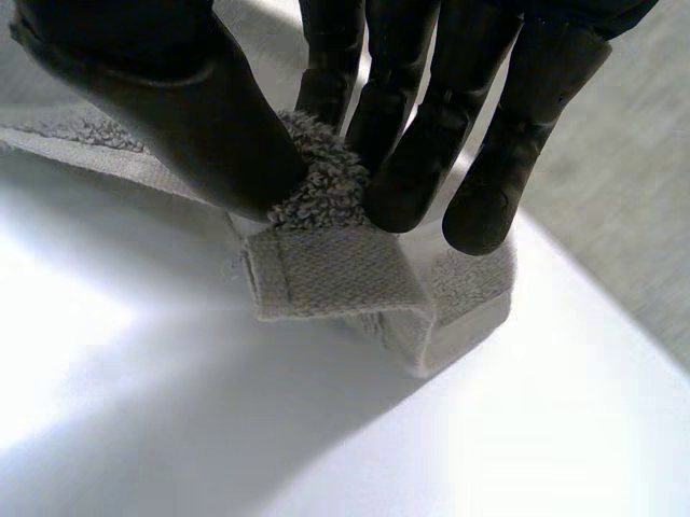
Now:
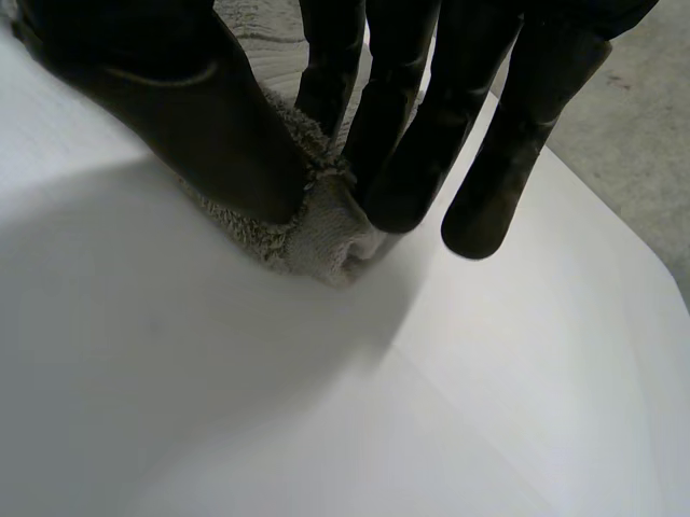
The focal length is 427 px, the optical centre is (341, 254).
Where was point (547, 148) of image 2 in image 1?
[642, 333]
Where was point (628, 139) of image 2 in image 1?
out of view
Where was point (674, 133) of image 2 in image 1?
out of view
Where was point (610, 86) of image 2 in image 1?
out of view
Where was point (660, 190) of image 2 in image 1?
out of view
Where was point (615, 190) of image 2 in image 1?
out of view
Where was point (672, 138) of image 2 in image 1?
out of view
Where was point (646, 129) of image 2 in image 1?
out of view
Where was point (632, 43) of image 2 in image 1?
out of view
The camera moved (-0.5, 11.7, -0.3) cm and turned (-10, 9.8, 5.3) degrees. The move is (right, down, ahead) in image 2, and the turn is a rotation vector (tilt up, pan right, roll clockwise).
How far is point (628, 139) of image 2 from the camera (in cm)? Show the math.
Match in image 1: out of view, so can't triangulate
Depth by eye: about 54.5 cm
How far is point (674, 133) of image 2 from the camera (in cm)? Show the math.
Match in image 1: out of view, so can't triangulate
Depth by eye: about 52.1 cm
